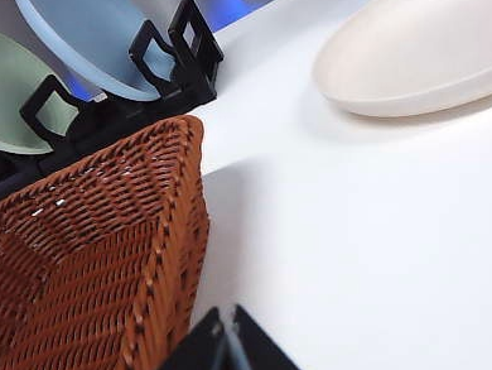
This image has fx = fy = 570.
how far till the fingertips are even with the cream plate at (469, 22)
33.4 centimetres
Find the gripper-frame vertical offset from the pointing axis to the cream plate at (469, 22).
up: 5.0 centimetres
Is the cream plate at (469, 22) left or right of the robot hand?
right
